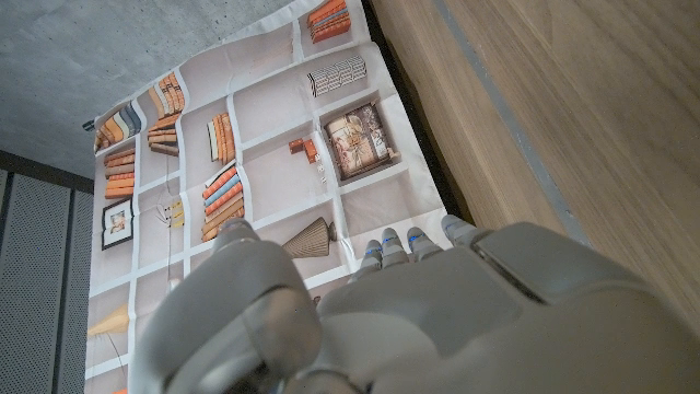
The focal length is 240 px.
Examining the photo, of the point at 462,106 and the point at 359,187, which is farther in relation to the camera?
the point at 359,187

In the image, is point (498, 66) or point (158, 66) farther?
point (158, 66)

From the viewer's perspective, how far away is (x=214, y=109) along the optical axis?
642 mm

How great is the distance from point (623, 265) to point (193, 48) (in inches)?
46.57

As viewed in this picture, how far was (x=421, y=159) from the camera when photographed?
1.566 feet

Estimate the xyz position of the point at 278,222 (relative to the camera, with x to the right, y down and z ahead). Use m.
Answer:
(-0.156, 0.026, 0.518)

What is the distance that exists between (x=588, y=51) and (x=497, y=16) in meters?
0.099

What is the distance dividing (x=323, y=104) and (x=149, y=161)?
48.9cm

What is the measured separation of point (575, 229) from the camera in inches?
8.26

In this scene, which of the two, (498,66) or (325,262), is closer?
(498,66)

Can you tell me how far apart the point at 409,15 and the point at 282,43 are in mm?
398

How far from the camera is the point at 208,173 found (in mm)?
587

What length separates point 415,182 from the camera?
46.8cm

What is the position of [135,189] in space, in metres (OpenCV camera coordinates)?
(-0.558, -0.046, 0.627)

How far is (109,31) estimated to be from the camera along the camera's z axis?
77.9 cm

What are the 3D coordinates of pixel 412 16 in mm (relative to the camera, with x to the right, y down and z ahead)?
(106, -303, 416)

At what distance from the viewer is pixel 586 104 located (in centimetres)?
16.4

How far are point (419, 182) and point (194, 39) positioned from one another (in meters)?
0.930

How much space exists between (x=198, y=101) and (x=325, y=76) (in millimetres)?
373

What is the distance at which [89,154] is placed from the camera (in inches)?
44.54

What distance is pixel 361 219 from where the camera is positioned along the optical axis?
47.0 centimetres

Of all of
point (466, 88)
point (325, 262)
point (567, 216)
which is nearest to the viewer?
point (567, 216)

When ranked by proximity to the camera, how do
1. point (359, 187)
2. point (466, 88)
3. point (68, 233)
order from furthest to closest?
point (68, 233) → point (359, 187) → point (466, 88)
